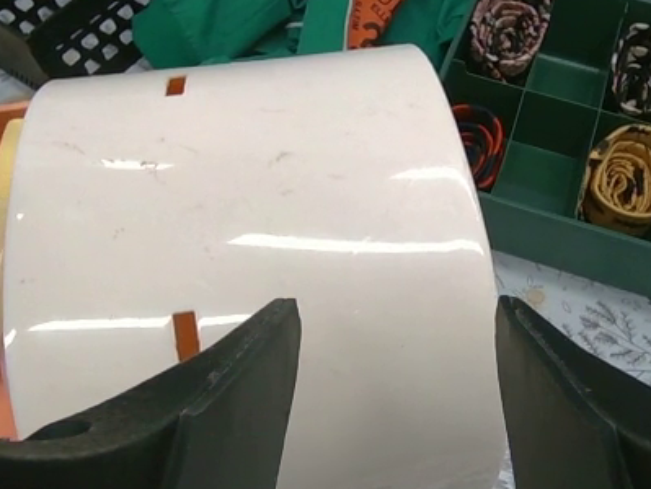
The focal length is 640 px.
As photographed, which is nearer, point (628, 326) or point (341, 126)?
point (341, 126)

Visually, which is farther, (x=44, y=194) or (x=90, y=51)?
(x=90, y=51)

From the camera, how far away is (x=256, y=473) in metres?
0.109

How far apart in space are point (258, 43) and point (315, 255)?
1.316ft

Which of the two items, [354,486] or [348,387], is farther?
[354,486]

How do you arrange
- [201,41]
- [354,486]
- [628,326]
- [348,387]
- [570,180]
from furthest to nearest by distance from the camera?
[201,41], [570,180], [628,326], [354,486], [348,387]

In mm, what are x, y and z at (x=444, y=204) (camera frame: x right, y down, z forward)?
(43, -14, 226)

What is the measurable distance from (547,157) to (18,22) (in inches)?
19.42

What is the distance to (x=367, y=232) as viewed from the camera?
22.5 cm

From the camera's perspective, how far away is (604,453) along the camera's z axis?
67 millimetres

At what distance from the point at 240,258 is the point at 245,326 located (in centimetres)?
10.1

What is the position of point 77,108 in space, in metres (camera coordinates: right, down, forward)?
(-0.096, -0.053, 0.262)

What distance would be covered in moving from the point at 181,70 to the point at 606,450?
26.2cm

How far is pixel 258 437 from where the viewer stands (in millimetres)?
110

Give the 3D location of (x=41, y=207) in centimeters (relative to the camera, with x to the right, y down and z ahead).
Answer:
(-9.7, -1.3, 23.3)

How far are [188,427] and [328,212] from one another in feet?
0.506

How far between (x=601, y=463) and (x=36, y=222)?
0.209 meters

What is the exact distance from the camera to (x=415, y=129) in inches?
9.56

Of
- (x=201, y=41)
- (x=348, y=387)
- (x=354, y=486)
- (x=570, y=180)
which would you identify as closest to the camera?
(x=348, y=387)

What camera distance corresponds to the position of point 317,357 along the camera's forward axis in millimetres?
218

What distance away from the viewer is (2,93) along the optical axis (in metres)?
0.601

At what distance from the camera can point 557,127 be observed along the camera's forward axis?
1.622 feet

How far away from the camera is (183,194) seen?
0.764ft
